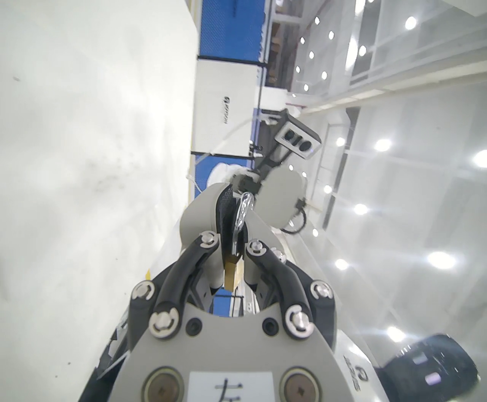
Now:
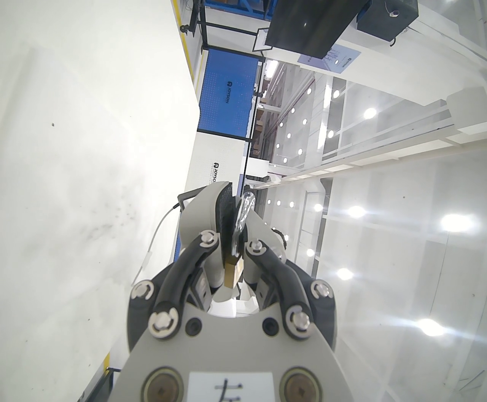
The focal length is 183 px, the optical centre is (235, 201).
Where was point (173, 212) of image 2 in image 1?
[182, 155]
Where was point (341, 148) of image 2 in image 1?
[373, 69]
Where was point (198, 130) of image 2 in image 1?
[201, 57]
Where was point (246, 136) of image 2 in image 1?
[260, 60]
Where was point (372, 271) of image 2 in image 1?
[390, 207]
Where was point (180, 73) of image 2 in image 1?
out of view
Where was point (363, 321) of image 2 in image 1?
[373, 252]
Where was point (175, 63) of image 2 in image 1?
out of view
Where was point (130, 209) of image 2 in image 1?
[133, 159]
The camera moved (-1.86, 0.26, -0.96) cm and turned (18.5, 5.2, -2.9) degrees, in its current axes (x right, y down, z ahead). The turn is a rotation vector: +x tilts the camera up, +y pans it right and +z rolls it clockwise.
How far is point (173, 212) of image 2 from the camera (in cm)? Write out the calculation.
Match in image 1: (182, 155)
Lens distortion: small
Without the rotation = (182, 155) rotated by (-18.5, -5.2, 2.9) degrees = (166, 212)
Shift in x = 166 - 173 = -7 px, too small to triangulate
Depth ≈ 56.0 cm
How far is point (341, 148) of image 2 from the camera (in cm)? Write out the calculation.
Match in image 1: (373, 69)
Lens distortion: too large to triangulate
Depth ≈ 440.5 cm
